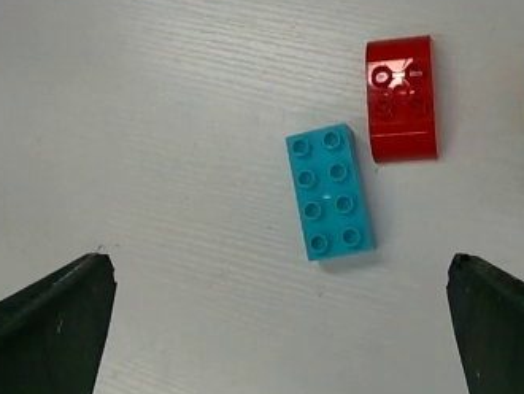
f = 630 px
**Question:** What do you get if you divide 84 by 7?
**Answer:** 12

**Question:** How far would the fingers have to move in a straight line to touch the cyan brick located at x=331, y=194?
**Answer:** around 15.8 centimeters

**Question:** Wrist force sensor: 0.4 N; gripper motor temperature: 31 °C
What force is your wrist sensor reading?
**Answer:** 0.4 N

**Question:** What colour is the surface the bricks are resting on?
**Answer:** White or pale grey

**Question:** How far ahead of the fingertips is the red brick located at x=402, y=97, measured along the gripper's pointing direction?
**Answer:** around 14.5 centimeters

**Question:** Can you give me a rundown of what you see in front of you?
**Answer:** I see two toy building bricks on a pale surface: a rectangular cyan one and a red one with curved ends, to its upper right. The dark tips of my gripper show at the lower left and lower right edges.

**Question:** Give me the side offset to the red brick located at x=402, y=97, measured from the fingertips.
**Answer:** 5.9 centimeters right

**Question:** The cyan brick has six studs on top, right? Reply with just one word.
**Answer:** Eight

